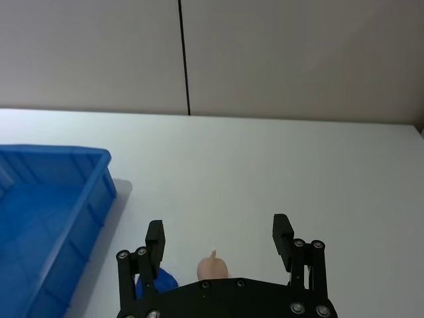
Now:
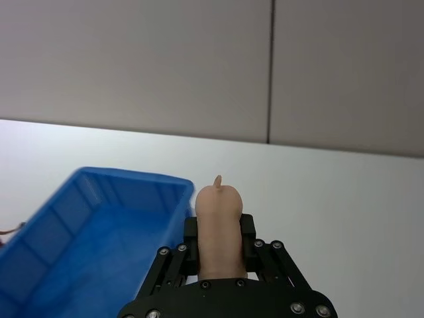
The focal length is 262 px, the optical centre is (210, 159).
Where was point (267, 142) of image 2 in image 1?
[189, 113]
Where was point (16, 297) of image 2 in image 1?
out of view
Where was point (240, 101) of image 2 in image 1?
[157, 74]
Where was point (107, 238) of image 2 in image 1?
[23, 217]
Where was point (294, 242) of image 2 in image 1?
[209, 199]
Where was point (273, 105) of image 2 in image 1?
[188, 77]
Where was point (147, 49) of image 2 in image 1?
[52, 19]
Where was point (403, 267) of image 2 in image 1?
[295, 207]
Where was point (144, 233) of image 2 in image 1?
[63, 207]
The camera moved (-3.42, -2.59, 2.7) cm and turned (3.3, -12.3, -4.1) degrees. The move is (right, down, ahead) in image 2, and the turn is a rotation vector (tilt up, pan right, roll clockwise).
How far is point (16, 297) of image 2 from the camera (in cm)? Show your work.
In image 1: out of view, so can't triangulate
Estimated depth ≈ 28.9 cm
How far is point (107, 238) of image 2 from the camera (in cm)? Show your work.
In image 1: (23, 217)
Lens distortion: small
Corrected for the turn = (23, 217) rotated by (-3.3, 12.3, 4.1) degrees = (92, 215)
Disparity in y = 215 - 238 = -23 px
Pixels from centre = 215 - 159 = 56 px
Depth = (focal length × move down - pixels from centre × move ahead) / disparity = (262 × (-2.59) - 56 × 2.7) / (-23) = (-678.58 - 151.2) / (-23) = -829.78 / (-23) = 36.1 cm
